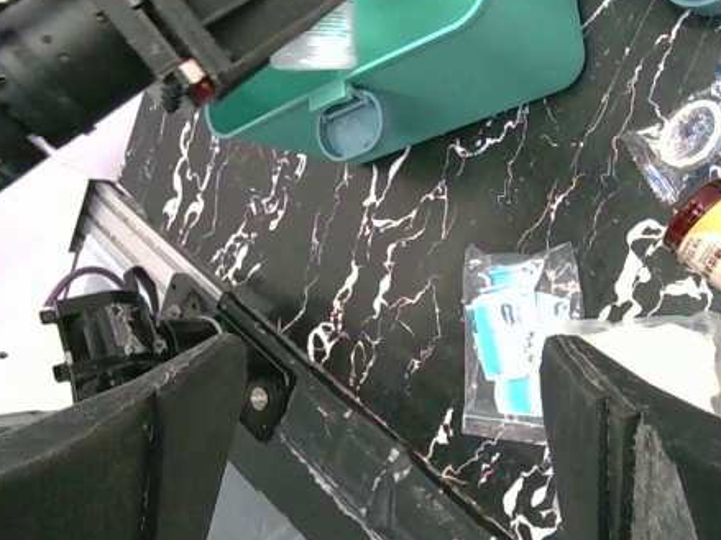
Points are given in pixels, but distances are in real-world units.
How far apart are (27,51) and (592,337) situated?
1.007 ft

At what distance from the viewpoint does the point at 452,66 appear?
341mm

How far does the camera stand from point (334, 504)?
19.86 inches

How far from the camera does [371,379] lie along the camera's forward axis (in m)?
0.48

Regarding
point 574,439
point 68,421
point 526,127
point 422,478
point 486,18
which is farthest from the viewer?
point 422,478

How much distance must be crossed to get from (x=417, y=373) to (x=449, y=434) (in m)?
0.05

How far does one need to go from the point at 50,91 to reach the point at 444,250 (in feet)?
0.84

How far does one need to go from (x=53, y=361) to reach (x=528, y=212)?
344 mm

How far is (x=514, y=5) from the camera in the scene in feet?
0.98

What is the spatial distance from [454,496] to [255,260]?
271mm

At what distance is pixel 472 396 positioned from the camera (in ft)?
1.38

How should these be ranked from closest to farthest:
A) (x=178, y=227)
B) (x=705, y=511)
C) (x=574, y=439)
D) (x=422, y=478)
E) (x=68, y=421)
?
(x=705, y=511) → (x=68, y=421) → (x=574, y=439) → (x=422, y=478) → (x=178, y=227)

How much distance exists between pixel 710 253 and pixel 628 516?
0.24 metres

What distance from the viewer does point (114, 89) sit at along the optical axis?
29.6 cm

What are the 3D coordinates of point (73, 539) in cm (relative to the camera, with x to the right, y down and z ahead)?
(-3.3, 3.1, 7.7)

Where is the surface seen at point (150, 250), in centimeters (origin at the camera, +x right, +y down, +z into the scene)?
(-22.0, -2.1, 70.6)

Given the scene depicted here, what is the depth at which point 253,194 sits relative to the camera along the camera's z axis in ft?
1.94

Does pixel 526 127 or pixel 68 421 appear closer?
pixel 68 421

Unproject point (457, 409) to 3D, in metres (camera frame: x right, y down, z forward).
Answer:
(0.066, 0.094, 0.431)

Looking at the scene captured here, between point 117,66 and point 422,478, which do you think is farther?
point 422,478

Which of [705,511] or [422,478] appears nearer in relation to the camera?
[705,511]

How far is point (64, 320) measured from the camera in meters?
0.49

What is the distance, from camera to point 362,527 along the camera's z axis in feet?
1.58
